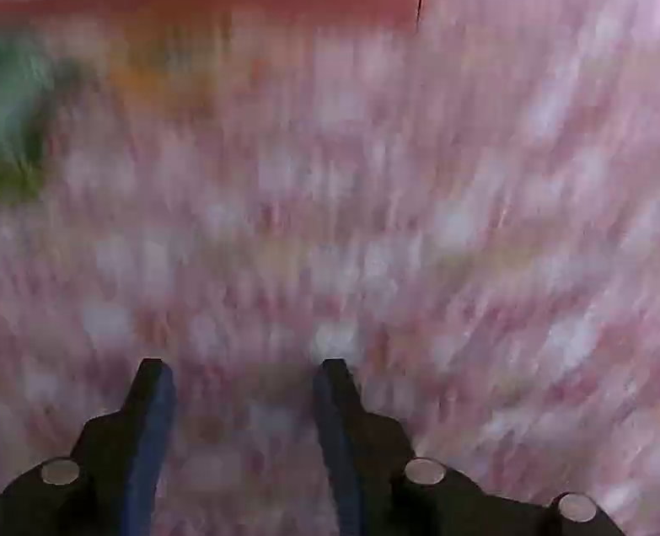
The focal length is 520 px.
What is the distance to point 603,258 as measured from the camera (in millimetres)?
127

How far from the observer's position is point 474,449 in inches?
4.49

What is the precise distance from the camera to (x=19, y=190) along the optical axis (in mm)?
138

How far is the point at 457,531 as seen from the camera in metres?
0.068

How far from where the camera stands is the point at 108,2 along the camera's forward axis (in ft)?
0.482

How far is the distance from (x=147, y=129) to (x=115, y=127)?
1.1cm

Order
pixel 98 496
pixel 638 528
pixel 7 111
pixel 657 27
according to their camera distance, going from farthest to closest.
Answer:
pixel 657 27 → pixel 7 111 → pixel 638 528 → pixel 98 496

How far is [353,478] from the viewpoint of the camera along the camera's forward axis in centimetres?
8.3

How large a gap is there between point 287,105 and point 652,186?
0.373 feet

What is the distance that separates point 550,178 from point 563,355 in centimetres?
4.8

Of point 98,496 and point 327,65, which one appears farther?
point 327,65

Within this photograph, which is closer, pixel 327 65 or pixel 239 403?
pixel 239 403

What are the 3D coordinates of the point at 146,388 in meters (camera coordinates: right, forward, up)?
(-0.037, 0.099, -0.025)

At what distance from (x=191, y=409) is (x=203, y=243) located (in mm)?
43

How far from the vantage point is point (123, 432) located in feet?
0.283

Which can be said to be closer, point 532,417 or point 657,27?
point 532,417

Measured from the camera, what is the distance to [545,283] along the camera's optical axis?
0.413 ft

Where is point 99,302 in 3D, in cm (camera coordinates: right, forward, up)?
(-6.1, 12.8, -1.0)

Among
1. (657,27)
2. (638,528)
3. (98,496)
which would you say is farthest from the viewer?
(657,27)

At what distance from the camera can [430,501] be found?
75 millimetres

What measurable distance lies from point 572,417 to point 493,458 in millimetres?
22

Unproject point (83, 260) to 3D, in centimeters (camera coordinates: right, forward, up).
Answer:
(-6.8, 13.2, 0.2)

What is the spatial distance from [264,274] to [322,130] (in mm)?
45
